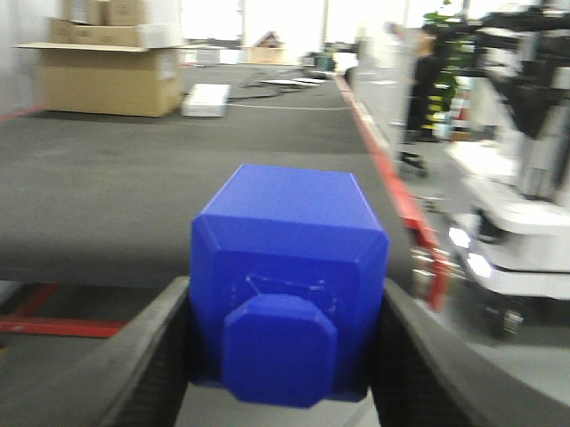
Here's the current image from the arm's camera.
checking depth order, the point at (322, 143) or the point at (238, 258) nearer the camera? Answer in JSON.
Answer: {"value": "point at (238, 258)"}
Check whether the point at (549, 75) lies at a greater depth than the point at (370, 15). Answer in JSON.
Answer: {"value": false}
From the camera's point of view, which is nearer: the point at (9, 20) or the point at (265, 193)? Answer in JSON.
Answer: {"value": "point at (265, 193)"}
What is the distance between the camera and the point at (190, 151)? (Unit: meters) Answer in JSON.
Answer: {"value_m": 1.24}
